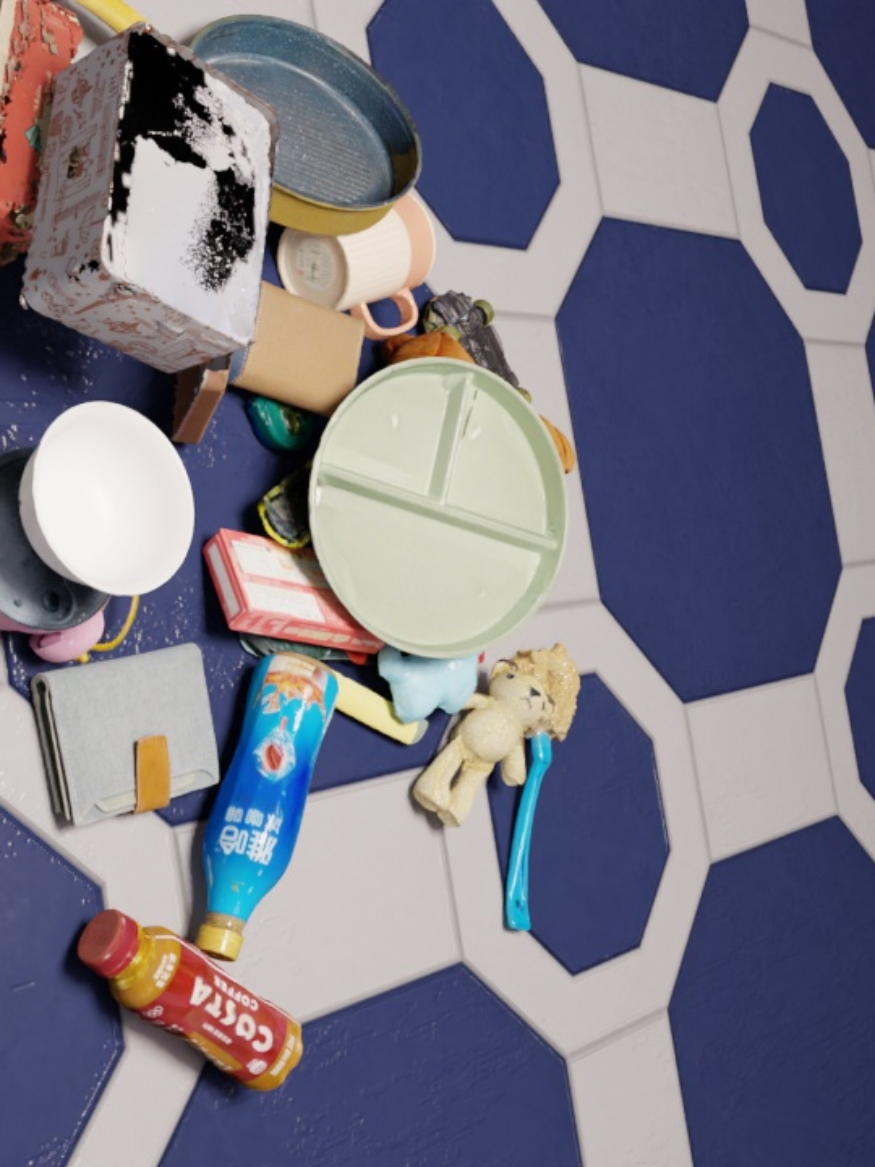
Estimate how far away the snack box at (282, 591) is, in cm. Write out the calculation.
Edge pixels: (204, 544), (381, 647)
Actual size ≈ 15.4 cm
Size in the image = √((381 - 204)² + (647 - 544)²) = 205 px
Focal length ≈ 1490 px
Depth = focal length · actual size / size in the image = 1490 · 15.4 / 205 = 111.9 cm
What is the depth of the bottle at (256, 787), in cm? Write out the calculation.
Edge pixels: (307, 657), (212, 956)
Actual size ≈ 22.2 cm
Size in the image = √((307 - 212)² + (956 - 657)²) = 314 px
Depth = focal length · actual size / size in the image = 1490 · 22.2 / 314 = 105.3 cm
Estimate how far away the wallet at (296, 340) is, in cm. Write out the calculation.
Edge pixels: (249, 345), (357, 382)
Actual size ≈ 8.7 cm
Size in the image = √((357 - 249)² + (382 - 345)²) = 114 px
Depth = focal length · actual size / size in the image = 1490 · 8.7 / 114 = 113.7 cm
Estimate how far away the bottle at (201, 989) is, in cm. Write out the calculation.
Edge pixels: (84, 927), (296, 1066)
Actual size ≈ 16.8 cm
Size in the image = √((296 - 84)² + (1066 - 927)²) = 254 px
Depth = focal length · actual size / size in the image = 1490 · 16.8 / 254 = 98.6 cm
